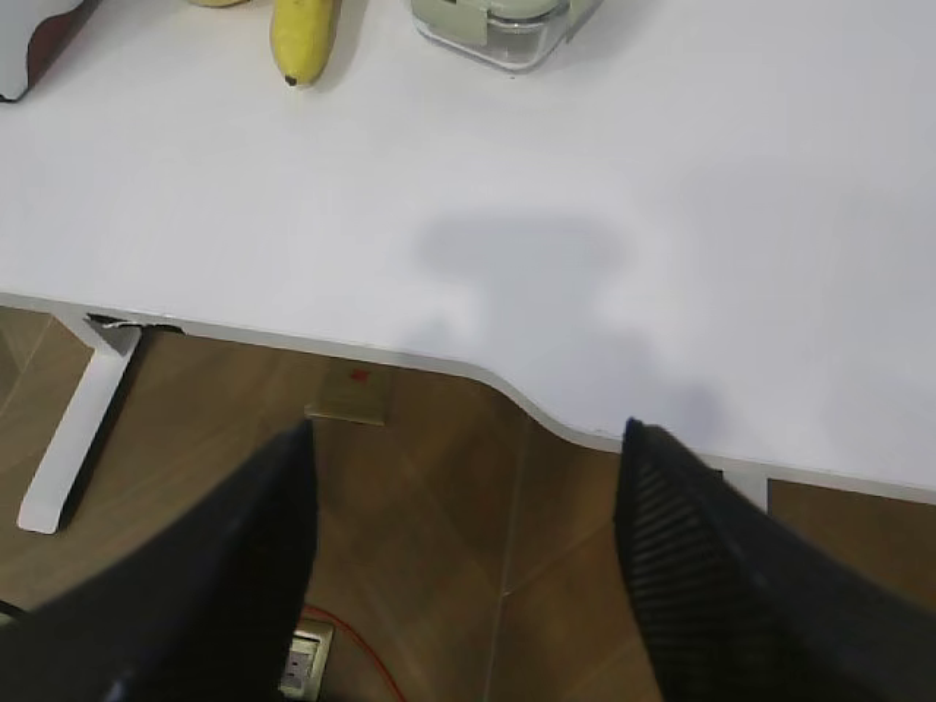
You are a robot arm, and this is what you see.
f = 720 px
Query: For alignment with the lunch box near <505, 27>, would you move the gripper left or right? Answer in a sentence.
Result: The lateral correction needed for the lunch box near <505, 27> is to the right.
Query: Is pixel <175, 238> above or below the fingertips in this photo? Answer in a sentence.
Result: In the photo, pixel <175, 238> is above the fingertips.
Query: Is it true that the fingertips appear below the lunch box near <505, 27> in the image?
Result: Yes.
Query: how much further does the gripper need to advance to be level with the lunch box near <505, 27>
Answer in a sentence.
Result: The approach depth from the fingertips to the lunch box near <505, 27> is about 29.1 cm.
